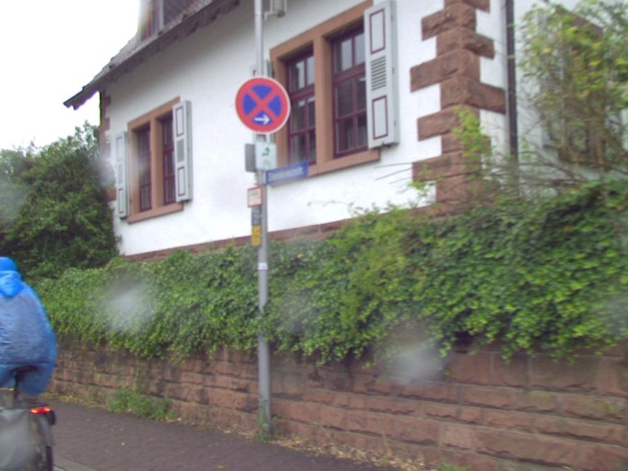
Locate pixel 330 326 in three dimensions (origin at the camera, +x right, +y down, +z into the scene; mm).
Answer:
(149, 827, 6329)

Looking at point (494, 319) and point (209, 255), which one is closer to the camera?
point (494, 319)

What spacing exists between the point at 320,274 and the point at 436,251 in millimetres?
1434

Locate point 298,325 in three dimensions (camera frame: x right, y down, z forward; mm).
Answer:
(-158, 876, 6750)

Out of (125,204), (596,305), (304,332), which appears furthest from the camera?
(125,204)

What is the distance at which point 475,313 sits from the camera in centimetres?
533

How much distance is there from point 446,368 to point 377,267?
45.4 inches

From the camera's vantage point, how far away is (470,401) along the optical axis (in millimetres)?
5416

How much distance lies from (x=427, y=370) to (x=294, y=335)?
5.28 feet

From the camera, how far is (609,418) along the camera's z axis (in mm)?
4617

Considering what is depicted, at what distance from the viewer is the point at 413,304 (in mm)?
5734

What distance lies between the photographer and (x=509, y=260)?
5393 mm

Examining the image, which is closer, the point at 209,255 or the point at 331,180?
the point at 331,180

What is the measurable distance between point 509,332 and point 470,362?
20.5 inches

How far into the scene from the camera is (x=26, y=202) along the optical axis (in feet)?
46.9

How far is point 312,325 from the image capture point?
261 inches

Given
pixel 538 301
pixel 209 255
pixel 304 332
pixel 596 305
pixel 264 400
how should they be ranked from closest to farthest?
pixel 596 305
pixel 538 301
pixel 304 332
pixel 264 400
pixel 209 255

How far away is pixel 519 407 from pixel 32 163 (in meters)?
13.4

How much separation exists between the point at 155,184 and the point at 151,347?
5.36 metres

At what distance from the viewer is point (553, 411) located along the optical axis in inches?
192

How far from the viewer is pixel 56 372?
458 centimetres

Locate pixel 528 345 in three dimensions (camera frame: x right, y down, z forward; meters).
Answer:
(1.57, 0.79, 4.98)
